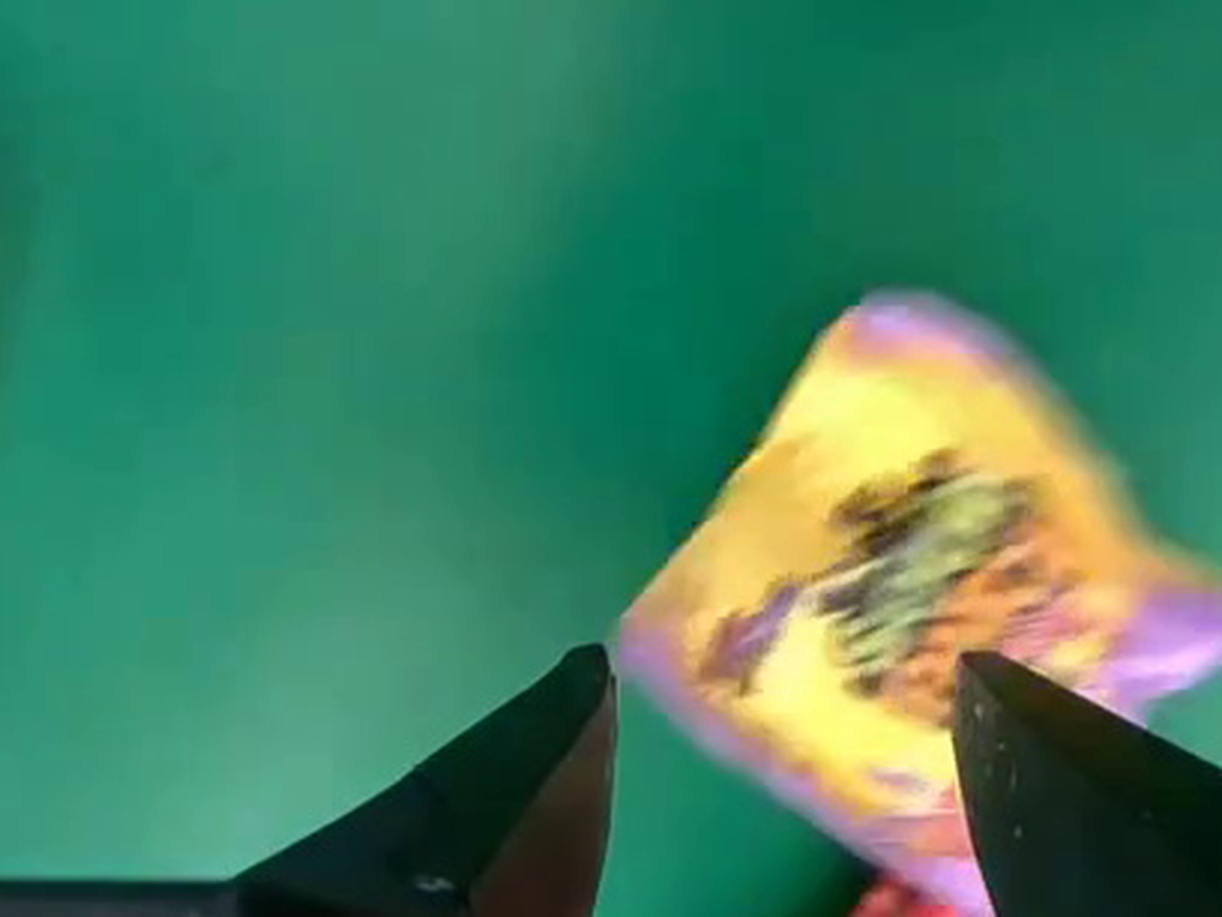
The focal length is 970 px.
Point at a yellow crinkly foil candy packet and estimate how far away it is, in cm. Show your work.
Pixel: (923, 534)
Edges: (762, 776), (1088, 449)
Apparent size = √((1088 − 762)² + (776 − 449)²) = 462 px
Physical size ≈ 6.9 cm
Distance from the camera = focal length × physical size ÷ apparent size = 970 × 6.9 ÷ 462 = 14.5 cm
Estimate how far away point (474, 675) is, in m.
0.159
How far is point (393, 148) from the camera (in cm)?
13.3
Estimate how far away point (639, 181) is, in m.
0.135
